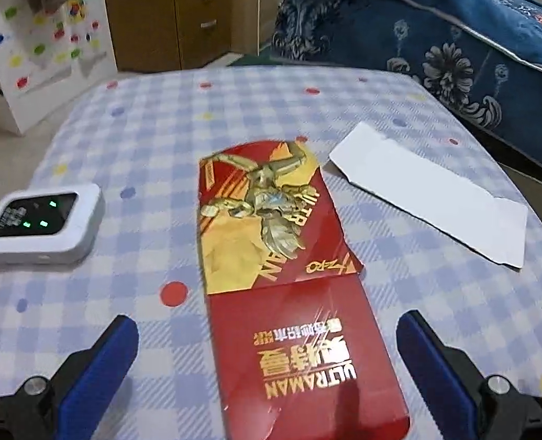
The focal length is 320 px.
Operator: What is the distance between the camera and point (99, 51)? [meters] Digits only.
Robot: 1.214
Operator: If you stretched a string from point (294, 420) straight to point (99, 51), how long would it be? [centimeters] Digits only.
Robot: 162.8
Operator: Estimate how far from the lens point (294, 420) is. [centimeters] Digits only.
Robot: 11.6
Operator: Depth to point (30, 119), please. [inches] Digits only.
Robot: 40.8
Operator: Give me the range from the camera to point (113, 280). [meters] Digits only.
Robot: 0.162
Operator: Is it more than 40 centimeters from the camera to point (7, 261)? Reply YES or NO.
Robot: NO
